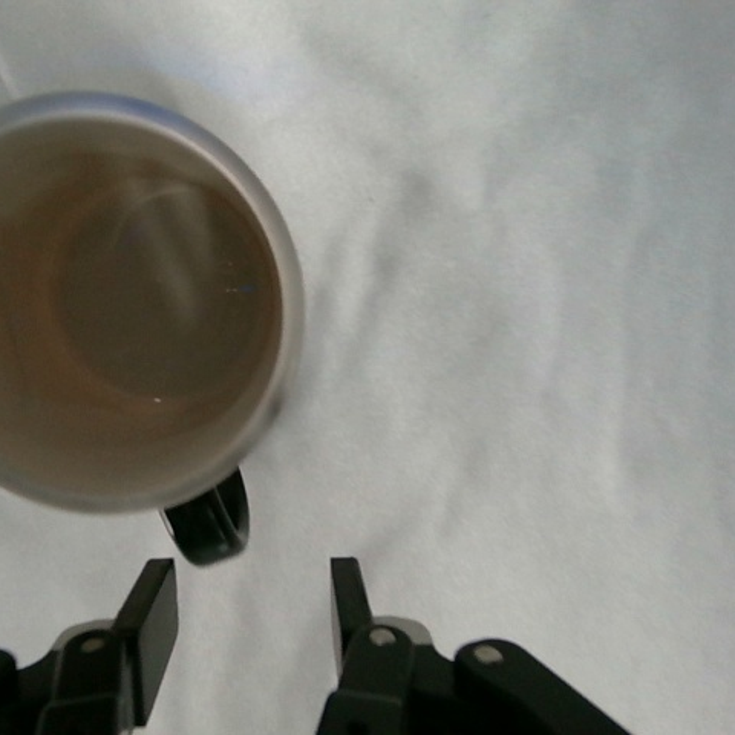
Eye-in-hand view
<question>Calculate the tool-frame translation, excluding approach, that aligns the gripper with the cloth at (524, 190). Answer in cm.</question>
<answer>10 centimetres right and 12 centimetres up</answer>
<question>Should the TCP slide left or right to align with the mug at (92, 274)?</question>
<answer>left</answer>
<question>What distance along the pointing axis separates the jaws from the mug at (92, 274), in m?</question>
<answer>~0.05 metres</answer>
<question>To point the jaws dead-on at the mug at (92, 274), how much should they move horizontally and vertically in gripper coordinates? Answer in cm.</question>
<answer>6 centimetres left and 9 centimetres up</answer>
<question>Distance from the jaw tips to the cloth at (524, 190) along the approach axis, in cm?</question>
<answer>~7 centimetres</answer>
